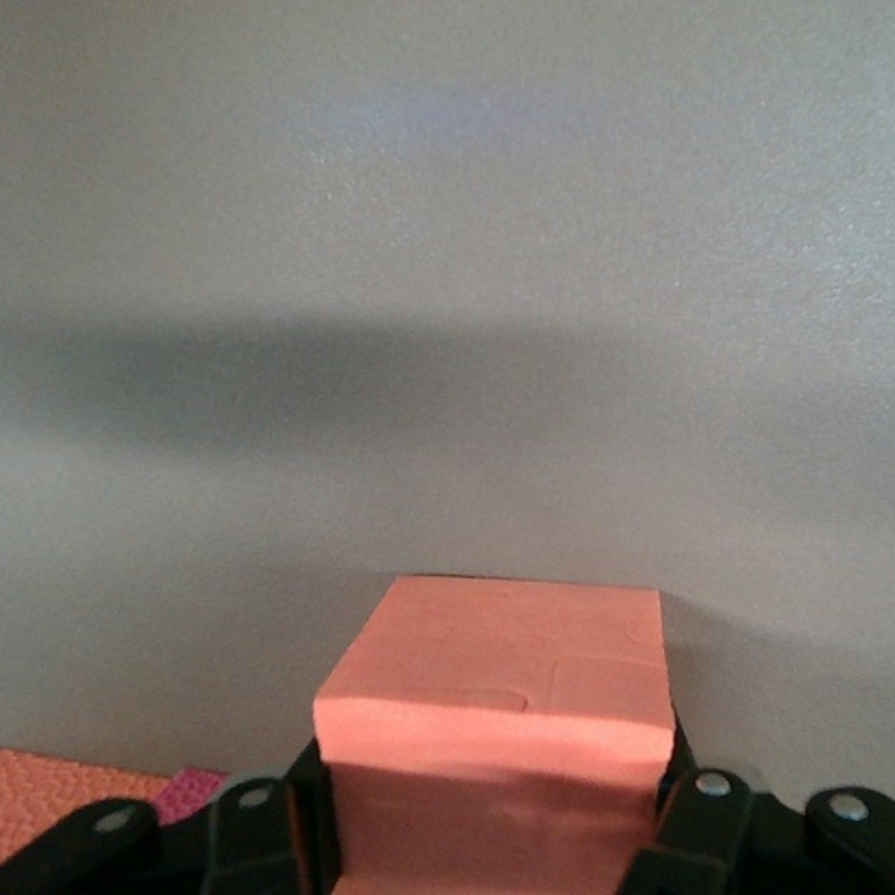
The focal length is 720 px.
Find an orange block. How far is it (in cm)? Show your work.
Location: (495, 718)
Opposite edges: (317, 736), (672, 736)
Span in the image = 672 - 317 = 355 px
True span ≈ 5.8 cm
Depth = focal length · true span / span in the image = 720 · 5.8 / 355 = 11.8 cm
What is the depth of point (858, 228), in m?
0.150
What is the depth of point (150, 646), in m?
0.194
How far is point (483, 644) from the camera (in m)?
0.138
